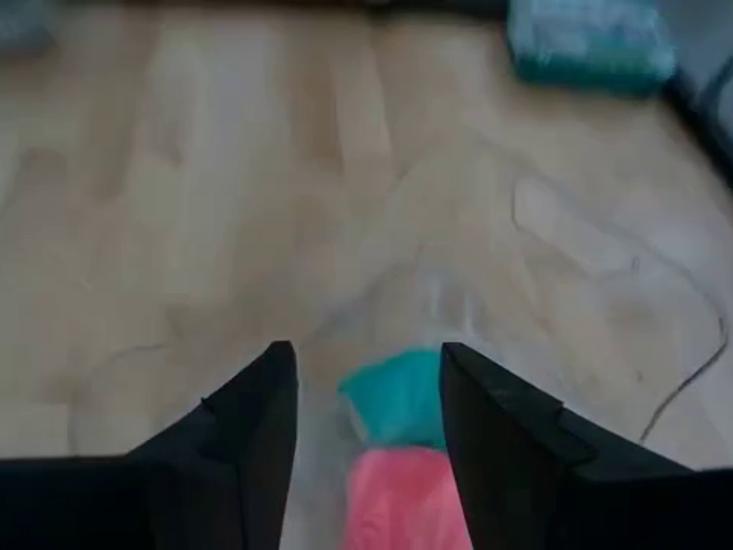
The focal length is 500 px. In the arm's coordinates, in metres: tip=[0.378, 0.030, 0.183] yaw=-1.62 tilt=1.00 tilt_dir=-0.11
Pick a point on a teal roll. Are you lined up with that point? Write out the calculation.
Teal roll: at (396, 393)
Spot straight below the gripper: (304, 524)
Gap right in the image ≈ 0.039 m
Gap up in the image ≈ 0.049 m
Image right, in the arm's axes = (cos(yaw), sin(yaw)) = (cos(-1.62), sin(-1.62)) = (-0.049, -0.999)
Image up, in the arm's axes = (-sin(yaw), cos(yaw)) = (0.999, -0.049)
Move = gap right × image right + gap up × image up = 0.039 × (-0.049, -0.999) + 0.049 × (0.999, -0.049) = (0.047, -0.041) m
Goal = tip + move = (0.378, 0.030) + (0.047, -0.041) = (0.425, -0.011) m
Distance to move = √(0.047² + (-0.041)²) = 0.062 m
Lined up (within 0.02 m)? 0.062 ≥ 0.02, so no
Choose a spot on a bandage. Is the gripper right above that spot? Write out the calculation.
Bandage: at (400, 497)
Spot straight below the gripper: (304, 524)
Gap right in the image ≈ 0.036 m
Gap up in the image ≈ 0.001 m
Image right, in the arm's axes = (cos(yaw), sin(yaw)) = (cos(-1.62), sin(-1.62)) = (-0.049, -0.999)
Image up, in the arm's axes = (-sin(yaw), cos(yaw)) = (0.999, -0.049)
Move = gap right × image right + gap up × image up = 0.036 × (-0.049, -0.999) + 0.001 × (0.999, -0.049) = (-0.001, -0.036) m
Goal = tip + move = (0.378, 0.030) + (-0.001, -0.036) = (0.377, -0.006) m
Distance to move = √((-0.001)² + (-0.036)²) = 0.036 m
Lined up (within 0.02 m)? 0.036 ≥ 0.02, so no
